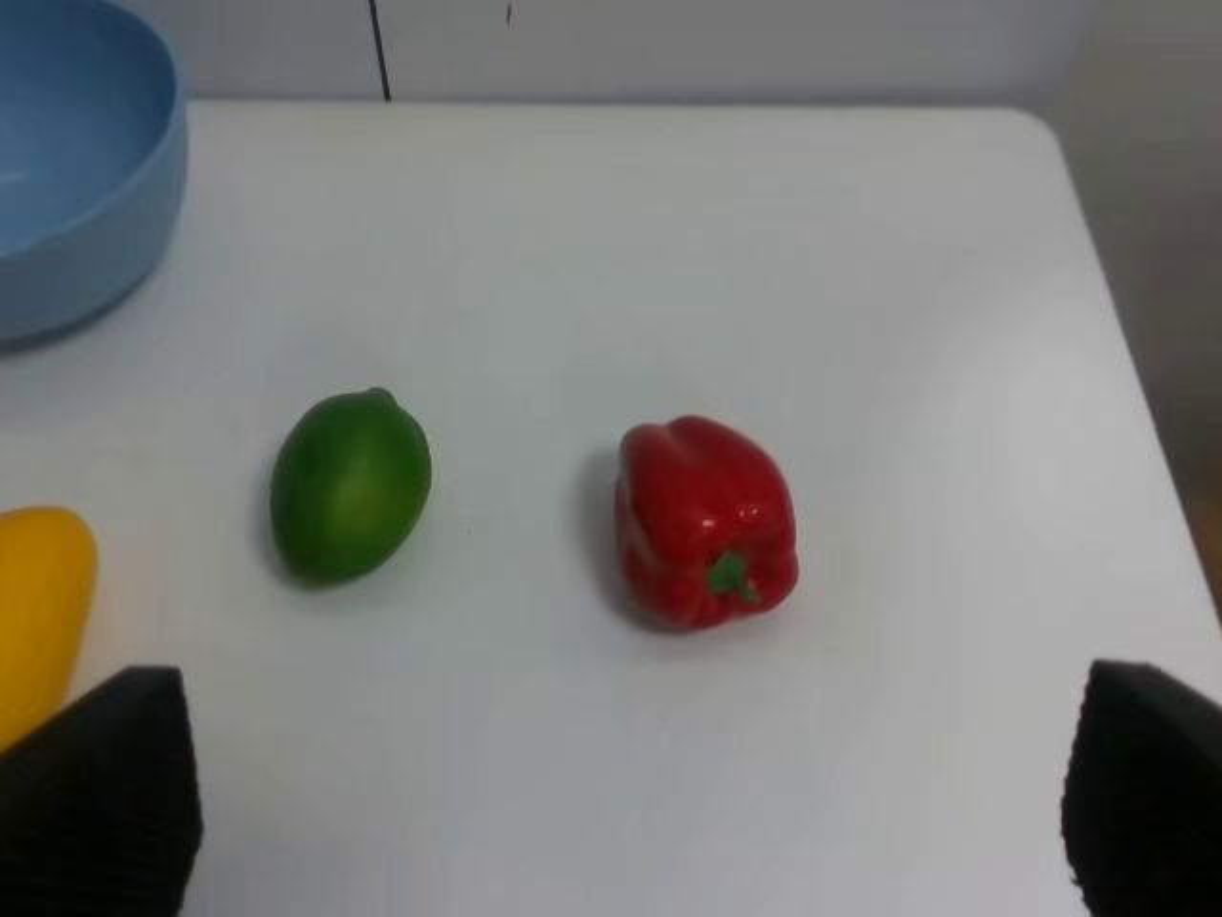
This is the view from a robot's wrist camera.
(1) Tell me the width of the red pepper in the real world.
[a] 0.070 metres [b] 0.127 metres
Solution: a
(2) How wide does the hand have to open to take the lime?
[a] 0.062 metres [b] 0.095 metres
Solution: a
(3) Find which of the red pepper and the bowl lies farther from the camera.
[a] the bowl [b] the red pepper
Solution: a
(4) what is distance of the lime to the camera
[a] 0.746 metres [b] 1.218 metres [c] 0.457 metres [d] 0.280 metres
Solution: c
